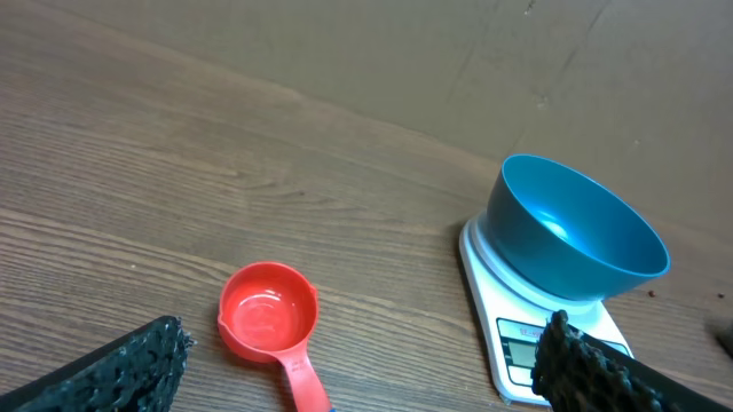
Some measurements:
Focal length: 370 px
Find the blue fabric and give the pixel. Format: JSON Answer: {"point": null}
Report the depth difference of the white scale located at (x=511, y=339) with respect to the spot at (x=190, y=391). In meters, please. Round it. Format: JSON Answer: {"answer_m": 0.09}
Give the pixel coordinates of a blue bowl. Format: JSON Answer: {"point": [578, 227]}
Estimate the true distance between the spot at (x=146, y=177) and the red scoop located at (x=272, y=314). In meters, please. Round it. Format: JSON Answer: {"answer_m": 0.19}
